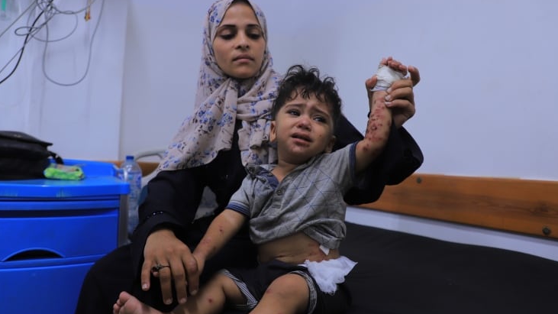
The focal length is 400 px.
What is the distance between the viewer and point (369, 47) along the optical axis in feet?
6.71

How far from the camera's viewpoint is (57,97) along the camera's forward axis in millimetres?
1852

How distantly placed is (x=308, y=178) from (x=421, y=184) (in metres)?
0.93

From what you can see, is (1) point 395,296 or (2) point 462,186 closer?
(1) point 395,296

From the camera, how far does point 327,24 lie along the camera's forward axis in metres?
2.35

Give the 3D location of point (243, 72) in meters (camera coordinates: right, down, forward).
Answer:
(-0.11, -0.26, 1.21)

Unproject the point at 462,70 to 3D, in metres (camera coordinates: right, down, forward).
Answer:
(0.73, -0.34, 1.59)

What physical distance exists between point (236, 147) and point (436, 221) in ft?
3.25

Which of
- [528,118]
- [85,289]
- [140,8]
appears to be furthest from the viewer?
[140,8]

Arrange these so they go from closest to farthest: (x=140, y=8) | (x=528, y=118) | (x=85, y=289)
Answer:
1. (x=85, y=289)
2. (x=528, y=118)
3. (x=140, y=8)

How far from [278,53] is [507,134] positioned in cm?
156

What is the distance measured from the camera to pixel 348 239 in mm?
1580

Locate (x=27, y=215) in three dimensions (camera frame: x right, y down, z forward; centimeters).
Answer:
(-74, 17, 117)

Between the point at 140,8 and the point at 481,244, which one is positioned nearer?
the point at 481,244

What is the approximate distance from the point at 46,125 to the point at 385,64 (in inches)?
64.0

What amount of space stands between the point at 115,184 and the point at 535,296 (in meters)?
1.23

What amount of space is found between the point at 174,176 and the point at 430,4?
135 centimetres

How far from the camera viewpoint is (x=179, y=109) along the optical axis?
7.39ft

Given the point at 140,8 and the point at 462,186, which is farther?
the point at 140,8

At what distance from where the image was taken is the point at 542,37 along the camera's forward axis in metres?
1.34

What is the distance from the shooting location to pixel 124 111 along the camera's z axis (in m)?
2.08

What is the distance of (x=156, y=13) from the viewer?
2155mm

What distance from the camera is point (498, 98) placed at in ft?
4.79
